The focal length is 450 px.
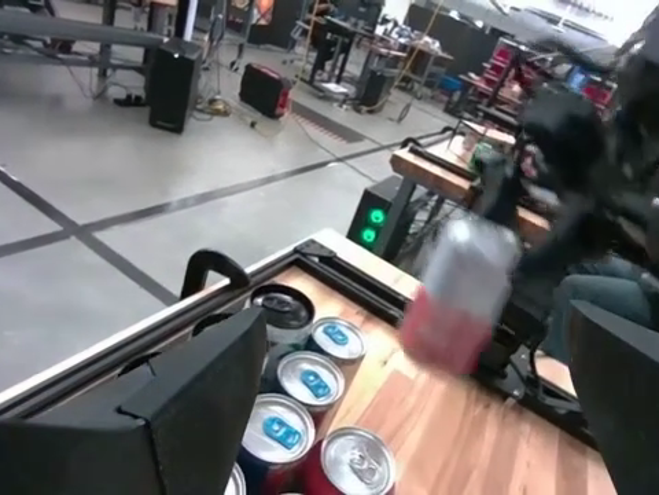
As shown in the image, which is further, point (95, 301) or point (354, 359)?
point (95, 301)

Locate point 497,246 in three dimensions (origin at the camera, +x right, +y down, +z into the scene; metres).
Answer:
(0.131, -0.001, 0.336)

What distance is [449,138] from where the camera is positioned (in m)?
2.304

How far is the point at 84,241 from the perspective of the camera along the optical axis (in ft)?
6.938

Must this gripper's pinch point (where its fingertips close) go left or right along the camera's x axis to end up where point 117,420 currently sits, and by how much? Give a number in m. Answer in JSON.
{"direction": "left", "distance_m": 0.046}

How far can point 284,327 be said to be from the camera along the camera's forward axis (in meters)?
0.347

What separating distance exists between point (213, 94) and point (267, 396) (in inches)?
183.77

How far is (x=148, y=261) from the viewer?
213.4 centimetres

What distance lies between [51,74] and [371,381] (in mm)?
4201

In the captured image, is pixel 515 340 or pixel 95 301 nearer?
pixel 515 340

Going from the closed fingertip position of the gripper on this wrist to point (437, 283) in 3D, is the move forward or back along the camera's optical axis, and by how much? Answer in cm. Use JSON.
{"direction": "forward", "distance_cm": 23.8}

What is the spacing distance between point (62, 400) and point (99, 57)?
3.812 metres

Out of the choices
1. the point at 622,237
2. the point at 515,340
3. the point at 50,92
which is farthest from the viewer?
the point at 50,92

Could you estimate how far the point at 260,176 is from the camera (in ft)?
11.105

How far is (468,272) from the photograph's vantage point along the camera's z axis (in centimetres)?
33.3

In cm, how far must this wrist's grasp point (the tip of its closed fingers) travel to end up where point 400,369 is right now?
57.8

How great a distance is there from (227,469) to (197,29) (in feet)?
16.280

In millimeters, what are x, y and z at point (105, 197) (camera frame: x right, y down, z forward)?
(-1204, -270, 2484)

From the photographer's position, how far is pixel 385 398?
1.952ft

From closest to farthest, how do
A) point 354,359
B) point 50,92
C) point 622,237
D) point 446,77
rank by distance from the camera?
1. point 622,237
2. point 354,359
3. point 50,92
4. point 446,77

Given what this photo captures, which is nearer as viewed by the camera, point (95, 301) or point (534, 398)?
point (534, 398)

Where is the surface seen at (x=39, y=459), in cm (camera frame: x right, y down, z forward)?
(-2.8, 2.1, 4.5)

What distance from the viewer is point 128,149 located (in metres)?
3.087

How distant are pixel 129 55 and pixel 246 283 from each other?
12.551 feet

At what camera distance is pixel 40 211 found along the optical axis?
7.257 ft

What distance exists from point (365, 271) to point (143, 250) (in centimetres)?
165.6

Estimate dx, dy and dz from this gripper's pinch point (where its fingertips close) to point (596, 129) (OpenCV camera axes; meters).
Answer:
(0.180, -0.107, 0.207)
